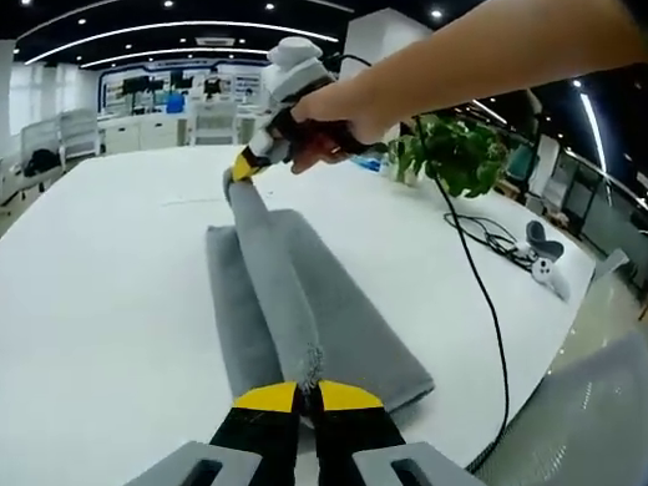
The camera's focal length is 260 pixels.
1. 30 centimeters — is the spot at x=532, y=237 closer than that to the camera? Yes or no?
no
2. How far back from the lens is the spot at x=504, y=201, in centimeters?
Somewhere near 130.3 centimeters.
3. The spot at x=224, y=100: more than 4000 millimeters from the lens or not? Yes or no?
no
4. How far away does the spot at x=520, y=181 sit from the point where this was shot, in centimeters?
Roughly 150.7 centimeters.
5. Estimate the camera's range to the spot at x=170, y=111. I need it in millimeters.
2709 millimeters, roughly.
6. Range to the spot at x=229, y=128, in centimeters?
The camera is 249.4 centimeters from the spot at x=229, y=128.
